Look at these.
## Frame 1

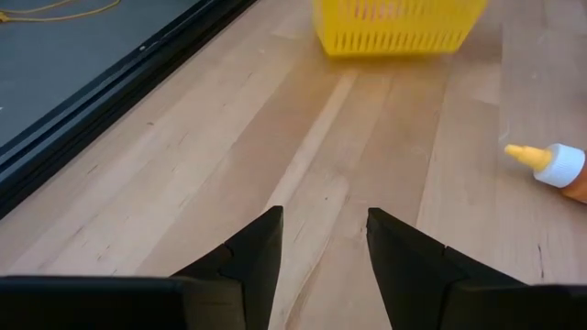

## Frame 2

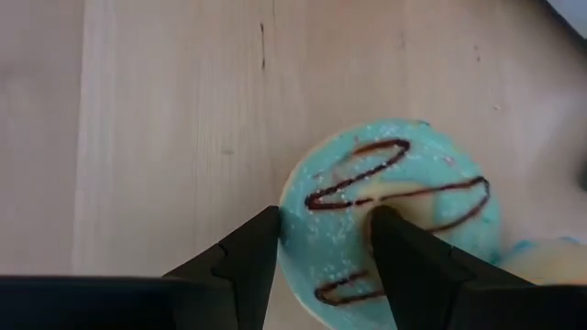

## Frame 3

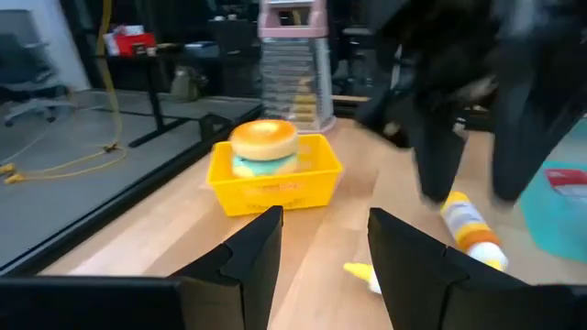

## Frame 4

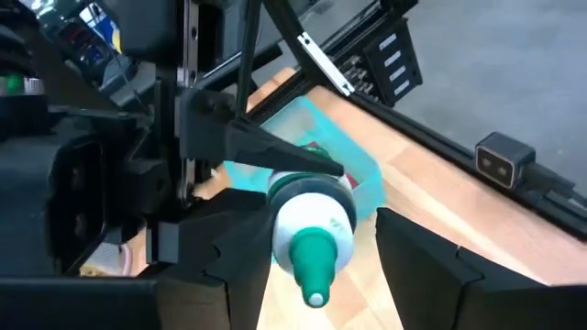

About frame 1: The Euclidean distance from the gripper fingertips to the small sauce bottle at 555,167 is 17.9 centimeters.
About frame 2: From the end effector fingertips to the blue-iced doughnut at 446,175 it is 4.6 centimeters.
